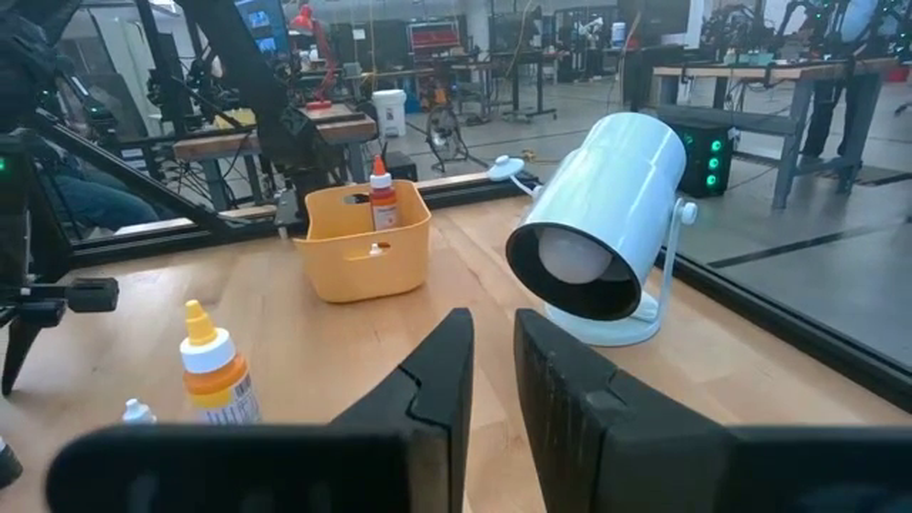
[request] Quick one: tapping the orange-capped bottle @ (217, 375) to move it farther from the white lamp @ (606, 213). right or left side, as seen in the image?
[reply] right
[request] Looking at the front of a transparency of this image, is the white lamp on the left or right of the orange-capped bottle @ (217, 375)?
[reply] right
[request] Would the white lamp have a bigger row number than the orange-capped bottle @ (217, 375) in an image array where row 0 is the top?
[reply] no
[request] In a coordinate system for this image where y increases upward, would the white lamp get a higher y value than the orange-capped bottle @ (217, 375)?
[reply] yes
